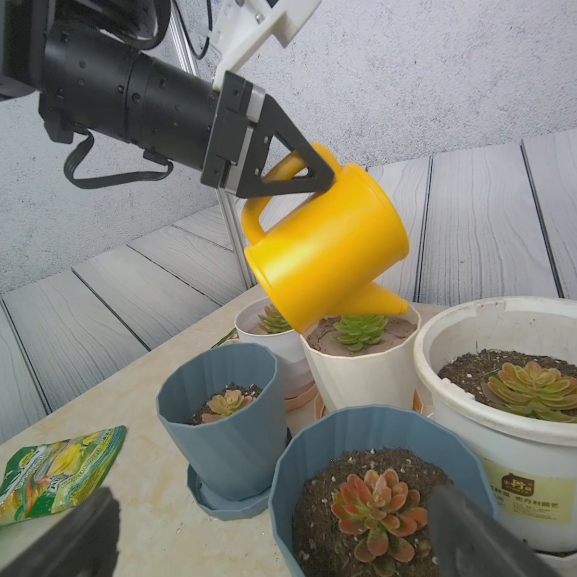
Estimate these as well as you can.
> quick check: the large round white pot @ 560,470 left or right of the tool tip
right
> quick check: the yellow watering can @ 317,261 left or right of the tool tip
right
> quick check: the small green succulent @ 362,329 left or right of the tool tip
right
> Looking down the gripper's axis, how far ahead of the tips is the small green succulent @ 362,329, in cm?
Roughly 25 cm.
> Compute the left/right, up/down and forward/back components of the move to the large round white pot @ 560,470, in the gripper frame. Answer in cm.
You'd move 18 cm to the right, 9 cm down and 8 cm forward.
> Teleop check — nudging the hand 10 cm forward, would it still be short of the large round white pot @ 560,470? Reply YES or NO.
NO
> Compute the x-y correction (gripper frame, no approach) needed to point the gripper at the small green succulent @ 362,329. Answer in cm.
To line the gripper up with the small green succulent @ 362,329 in its own frame, it should move 9 cm to the right and 9 cm down.
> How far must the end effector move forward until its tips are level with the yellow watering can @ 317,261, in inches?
About 7 in along the axis.
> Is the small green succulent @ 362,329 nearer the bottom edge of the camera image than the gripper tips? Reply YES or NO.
NO.
